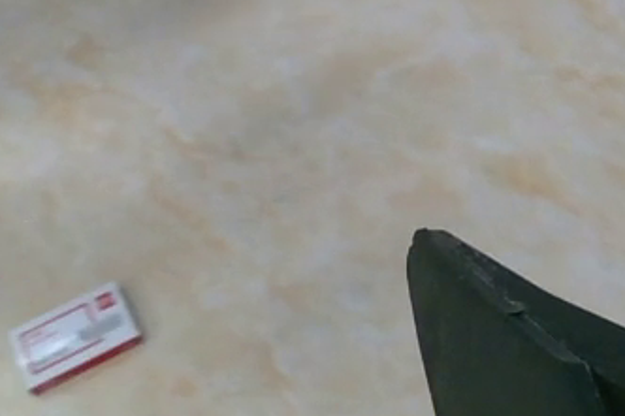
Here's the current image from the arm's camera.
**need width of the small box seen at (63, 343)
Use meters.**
The small box seen at (63, 343) is roughly 0.040 m across.

